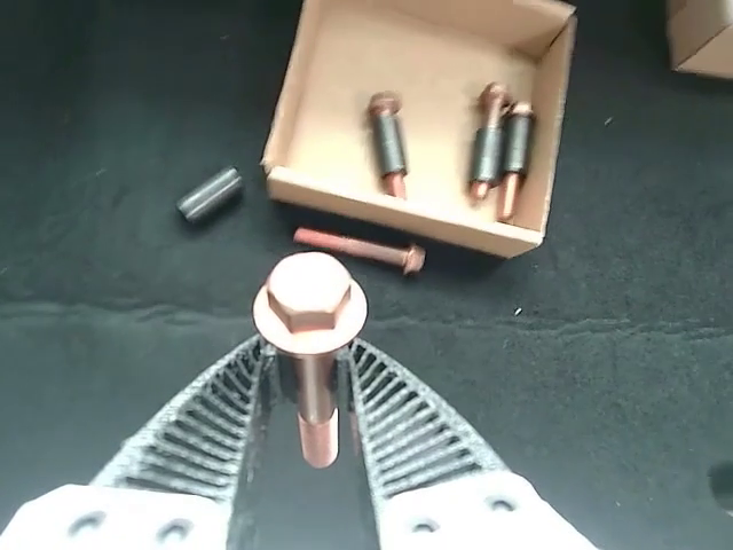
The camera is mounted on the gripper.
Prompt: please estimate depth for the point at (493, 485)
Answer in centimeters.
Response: 7.9 centimeters

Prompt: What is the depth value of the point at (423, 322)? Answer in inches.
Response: 11.7 inches

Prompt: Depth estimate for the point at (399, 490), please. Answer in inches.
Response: 3.2 inches

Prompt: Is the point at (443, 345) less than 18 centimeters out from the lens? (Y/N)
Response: N

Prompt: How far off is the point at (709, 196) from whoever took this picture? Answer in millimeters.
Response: 345 millimeters

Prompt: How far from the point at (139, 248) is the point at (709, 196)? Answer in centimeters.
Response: 35.6 centimeters

